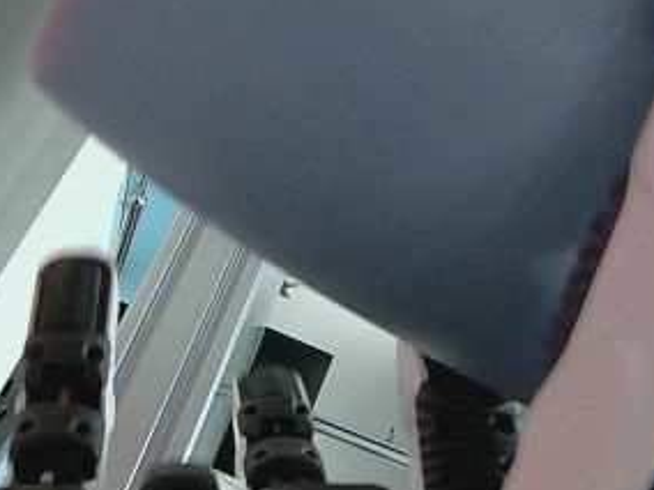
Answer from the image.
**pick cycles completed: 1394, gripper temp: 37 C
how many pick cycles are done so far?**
1394 pick cycles have been completed.

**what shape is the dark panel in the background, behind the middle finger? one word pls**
Rectangular

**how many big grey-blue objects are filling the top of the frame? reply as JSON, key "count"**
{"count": 1}

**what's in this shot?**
A large, blurry grey-blue object fills the top of a tilted view, with black jointed robot fingers below it and a bright room behind.

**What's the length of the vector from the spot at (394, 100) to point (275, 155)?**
1.4 cm

